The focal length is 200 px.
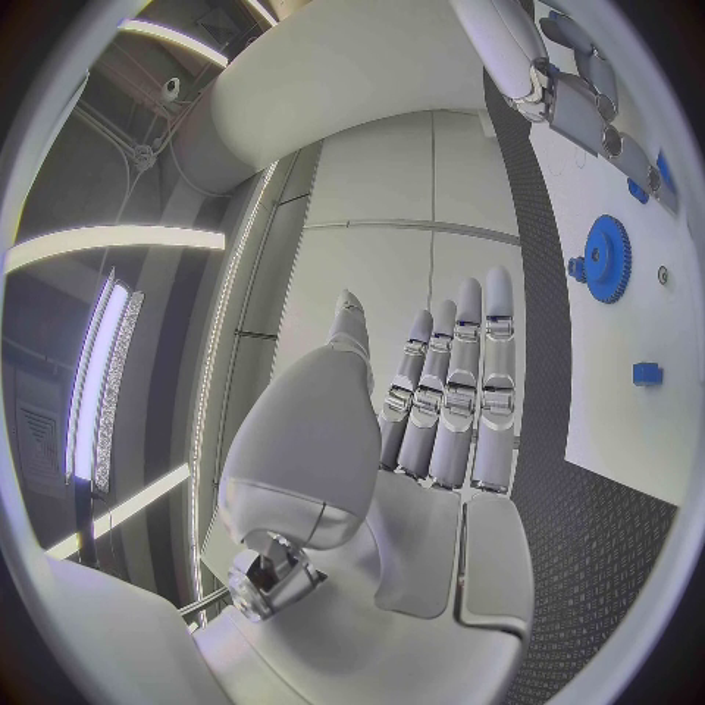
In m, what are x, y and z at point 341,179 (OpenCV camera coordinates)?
(-0.093, -0.906, 1.101)

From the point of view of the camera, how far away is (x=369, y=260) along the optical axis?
0.979 meters

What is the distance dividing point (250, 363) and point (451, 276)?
1634 millimetres

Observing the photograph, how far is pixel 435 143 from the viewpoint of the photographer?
901 millimetres

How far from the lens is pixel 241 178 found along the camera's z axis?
1277 mm

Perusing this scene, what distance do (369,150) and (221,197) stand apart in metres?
1.472

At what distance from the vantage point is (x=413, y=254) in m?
0.901

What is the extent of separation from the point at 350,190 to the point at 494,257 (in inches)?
34.25

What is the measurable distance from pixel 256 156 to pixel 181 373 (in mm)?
1581

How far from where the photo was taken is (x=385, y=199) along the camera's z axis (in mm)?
979

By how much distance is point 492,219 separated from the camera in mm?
771

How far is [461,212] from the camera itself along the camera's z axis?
82.9 centimetres

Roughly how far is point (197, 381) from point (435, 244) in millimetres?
1794

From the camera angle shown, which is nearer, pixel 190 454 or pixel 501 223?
pixel 501 223

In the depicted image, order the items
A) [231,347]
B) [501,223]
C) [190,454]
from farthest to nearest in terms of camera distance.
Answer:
[231,347]
[190,454]
[501,223]

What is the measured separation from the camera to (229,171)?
1164mm

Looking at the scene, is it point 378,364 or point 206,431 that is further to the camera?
point 206,431

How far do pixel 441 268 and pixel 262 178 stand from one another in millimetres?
1692

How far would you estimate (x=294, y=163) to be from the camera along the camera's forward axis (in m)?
1.824

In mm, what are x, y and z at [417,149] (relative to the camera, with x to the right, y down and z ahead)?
(377, -1006, 936)

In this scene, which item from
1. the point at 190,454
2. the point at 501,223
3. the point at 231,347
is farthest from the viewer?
the point at 231,347

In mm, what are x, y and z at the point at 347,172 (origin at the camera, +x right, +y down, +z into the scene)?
(-55, -950, 1092)
